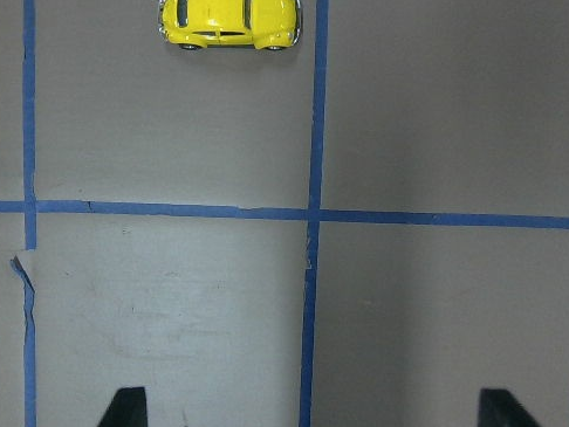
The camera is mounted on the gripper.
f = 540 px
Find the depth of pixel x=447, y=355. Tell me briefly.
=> I'd estimate 47.5 centimetres.
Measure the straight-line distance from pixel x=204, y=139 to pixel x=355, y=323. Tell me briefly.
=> They're about 20.3 centimetres apart.
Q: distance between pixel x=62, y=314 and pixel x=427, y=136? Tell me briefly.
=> Close to 34.7 centimetres.
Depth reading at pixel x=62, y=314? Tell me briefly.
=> It's roughly 46.6 centimetres from the lens.
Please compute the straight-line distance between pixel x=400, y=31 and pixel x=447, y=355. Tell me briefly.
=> My estimate is 27.7 centimetres.
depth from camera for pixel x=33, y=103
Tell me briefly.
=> I'd say 44.8 centimetres.
